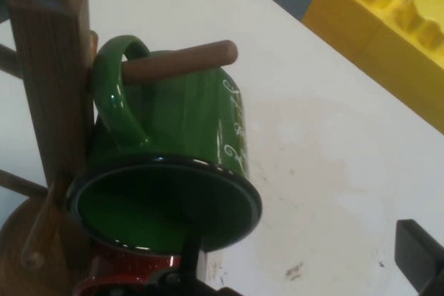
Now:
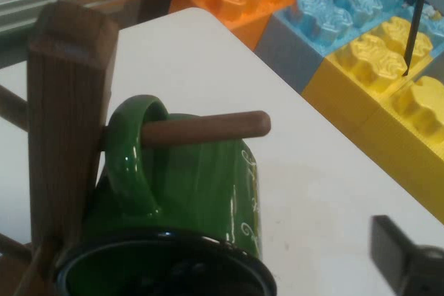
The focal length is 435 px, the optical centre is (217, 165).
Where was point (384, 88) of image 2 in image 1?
[387, 3]
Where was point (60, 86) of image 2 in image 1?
[42, 35]
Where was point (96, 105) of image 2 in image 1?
[76, 49]
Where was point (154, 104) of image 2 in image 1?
[133, 43]
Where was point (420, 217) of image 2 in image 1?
[422, 131]
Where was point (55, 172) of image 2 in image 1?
[53, 115]
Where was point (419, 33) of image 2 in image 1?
out of view
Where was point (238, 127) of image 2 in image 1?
[207, 56]
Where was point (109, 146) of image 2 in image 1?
[95, 86]
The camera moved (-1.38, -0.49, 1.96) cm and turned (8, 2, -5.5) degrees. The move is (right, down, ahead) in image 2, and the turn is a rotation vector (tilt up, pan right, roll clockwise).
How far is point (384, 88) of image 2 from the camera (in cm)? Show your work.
Same point in image 1: (387, 3)
Lens distortion: small
Without the rotation = (387, 3) rotated by (-8, -2, 5.5) degrees = (375, 86)
Parallax in x = 375 - 384 = -9 px, too small to triangulate
Depth ≈ 88.3 cm
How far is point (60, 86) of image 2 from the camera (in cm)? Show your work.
Same point in image 1: (42, 35)
Lens distortion: small
Without the rotation = (42, 35) rotated by (-8, -2, 5.5) degrees = (41, 81)
Parallax in x = 41 - 60 = -19 px
Pixels from centre = 41 - 217 = -176 px
Depth = (focal length · move right - pixels from centre · move ahead) / parallax = (435 · (-1.38) - (-176) · 1.96) / (-19) = (-600.3 - (-344.96)) / (-19) = -255.34 / (-19) = 13.4 cm
